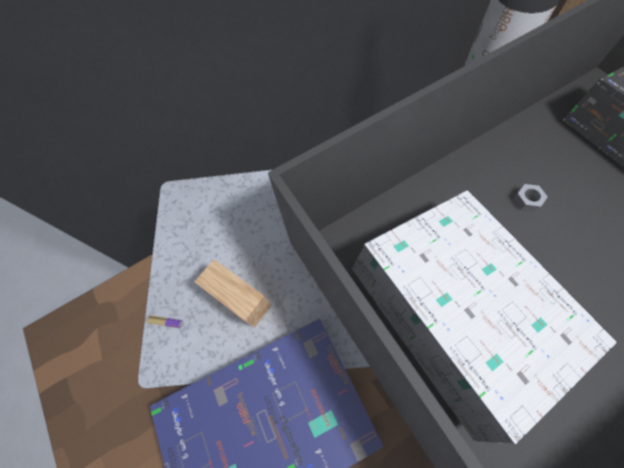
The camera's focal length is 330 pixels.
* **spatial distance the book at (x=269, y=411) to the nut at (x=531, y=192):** 44.2 centimeters
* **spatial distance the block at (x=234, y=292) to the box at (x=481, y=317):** 26.3 centimeters
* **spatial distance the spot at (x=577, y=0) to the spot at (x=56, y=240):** 218.9 centimeters
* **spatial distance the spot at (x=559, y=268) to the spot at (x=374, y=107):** 71.8 centimeters
